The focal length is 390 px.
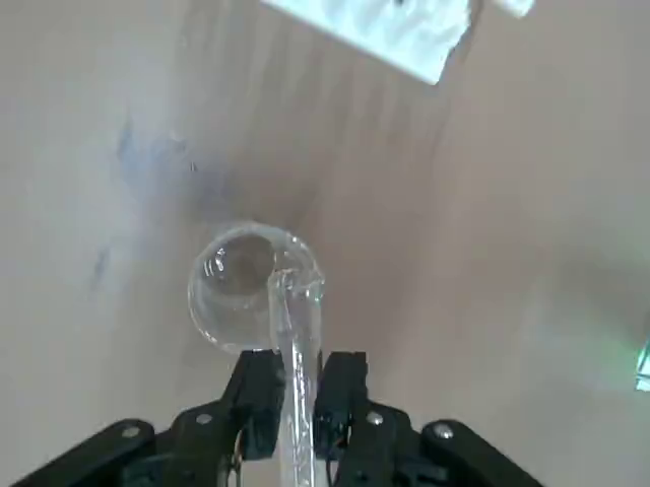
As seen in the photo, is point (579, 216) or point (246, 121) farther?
point (579, 216)

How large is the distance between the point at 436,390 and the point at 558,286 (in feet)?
0.592

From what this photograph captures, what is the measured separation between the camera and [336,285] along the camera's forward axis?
351 mm

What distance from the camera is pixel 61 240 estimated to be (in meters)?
0.280

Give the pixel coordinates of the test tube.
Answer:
(291, 344)

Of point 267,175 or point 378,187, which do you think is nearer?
point 267,175

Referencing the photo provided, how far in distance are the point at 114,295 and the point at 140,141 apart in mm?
117

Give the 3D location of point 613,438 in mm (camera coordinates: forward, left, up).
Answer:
(506, -371, -249)

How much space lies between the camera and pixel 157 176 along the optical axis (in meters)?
0.292

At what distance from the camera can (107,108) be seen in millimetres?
275

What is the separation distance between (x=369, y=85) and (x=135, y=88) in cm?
18.2

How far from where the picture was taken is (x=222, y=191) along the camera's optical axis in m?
0.308

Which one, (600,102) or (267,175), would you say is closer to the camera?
(267,175)

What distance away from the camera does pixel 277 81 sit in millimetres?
308

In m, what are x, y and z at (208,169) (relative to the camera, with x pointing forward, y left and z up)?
(0.303, 0.092, 0.060)

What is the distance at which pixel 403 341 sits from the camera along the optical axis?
15.05 inches

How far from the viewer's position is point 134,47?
27.5 centimetres

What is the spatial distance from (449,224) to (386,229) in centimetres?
6.7
